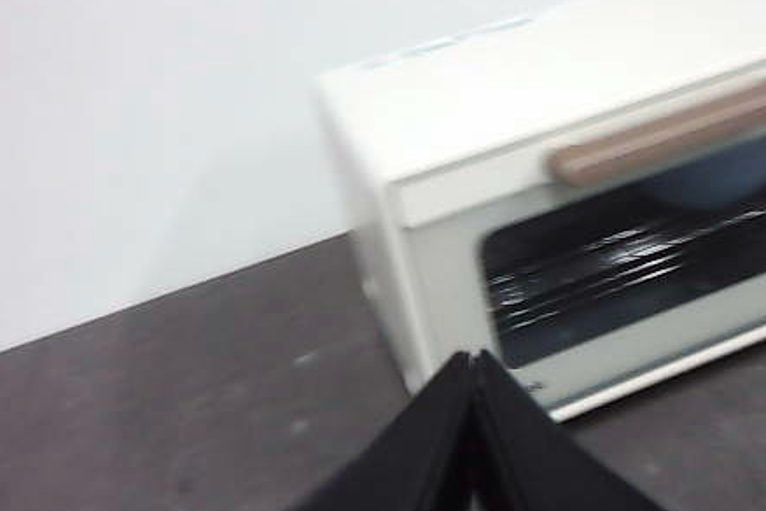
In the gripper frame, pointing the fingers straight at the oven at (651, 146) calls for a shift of 83 mm to the right and 28 mm down.
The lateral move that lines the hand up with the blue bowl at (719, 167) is 132 mm to the right.
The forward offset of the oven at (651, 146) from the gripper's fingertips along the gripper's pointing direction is 254 mm.
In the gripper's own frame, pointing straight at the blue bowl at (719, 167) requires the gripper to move down.
